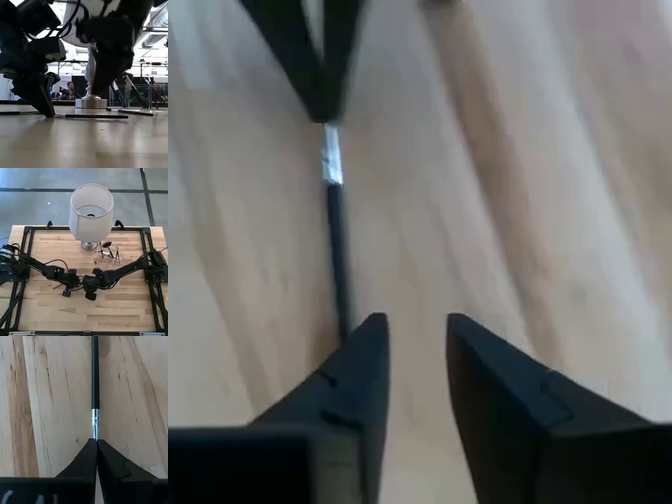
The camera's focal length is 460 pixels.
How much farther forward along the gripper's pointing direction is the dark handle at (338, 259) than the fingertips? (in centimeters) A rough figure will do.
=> Roughly 4 cm ahead of the tips.
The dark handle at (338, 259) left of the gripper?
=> yes
